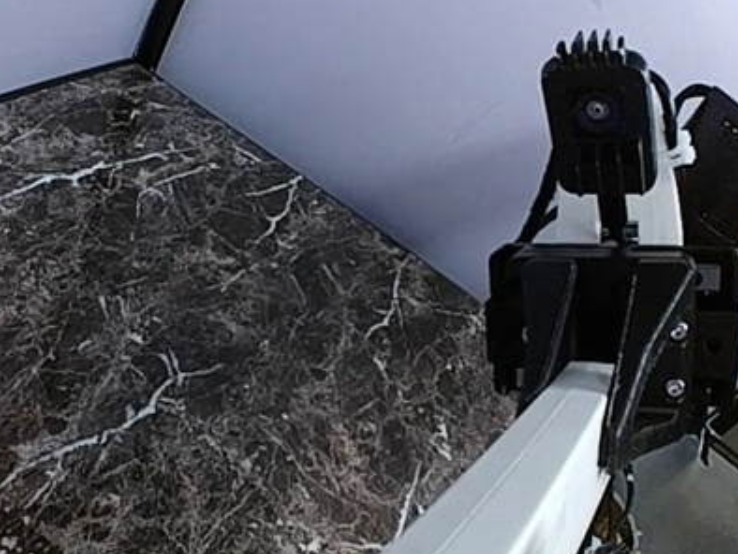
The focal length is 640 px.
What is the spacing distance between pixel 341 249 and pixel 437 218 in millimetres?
178

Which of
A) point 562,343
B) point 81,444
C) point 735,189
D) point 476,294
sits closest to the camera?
point 562,343

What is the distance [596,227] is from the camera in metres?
0.24

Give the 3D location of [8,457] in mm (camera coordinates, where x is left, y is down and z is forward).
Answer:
(236, 122, 367)

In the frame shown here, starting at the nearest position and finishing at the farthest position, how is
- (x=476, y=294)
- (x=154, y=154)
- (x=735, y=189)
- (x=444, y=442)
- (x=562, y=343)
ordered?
(x=562, y=343) < (x=735, y=189) < (x=444, y=442) < (x=154, y=154) < (x=476, y=294)

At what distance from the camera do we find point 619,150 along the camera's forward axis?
0.661 ft

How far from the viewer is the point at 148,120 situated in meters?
0.75

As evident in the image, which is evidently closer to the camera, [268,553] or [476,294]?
[268,553]

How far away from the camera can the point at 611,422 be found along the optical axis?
0.521ft

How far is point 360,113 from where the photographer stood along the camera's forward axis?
846mm

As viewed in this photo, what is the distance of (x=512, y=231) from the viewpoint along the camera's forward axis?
841mm

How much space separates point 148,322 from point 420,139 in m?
0.46

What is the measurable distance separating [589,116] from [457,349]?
21.35 inches

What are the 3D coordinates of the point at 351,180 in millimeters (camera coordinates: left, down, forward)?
(25, -135, 893)

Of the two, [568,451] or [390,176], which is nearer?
[568,451]

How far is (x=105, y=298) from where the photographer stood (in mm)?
512

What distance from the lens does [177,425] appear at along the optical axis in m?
0.46

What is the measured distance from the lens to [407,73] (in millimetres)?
803

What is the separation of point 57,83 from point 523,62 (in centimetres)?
57.6

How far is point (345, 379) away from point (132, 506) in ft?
0.82

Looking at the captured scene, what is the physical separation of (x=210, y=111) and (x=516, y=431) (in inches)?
34.31

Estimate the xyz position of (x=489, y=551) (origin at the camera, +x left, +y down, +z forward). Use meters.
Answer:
(-0.019, 0.041, 0.090)

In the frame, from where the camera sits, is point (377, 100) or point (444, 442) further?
point (377, 100)
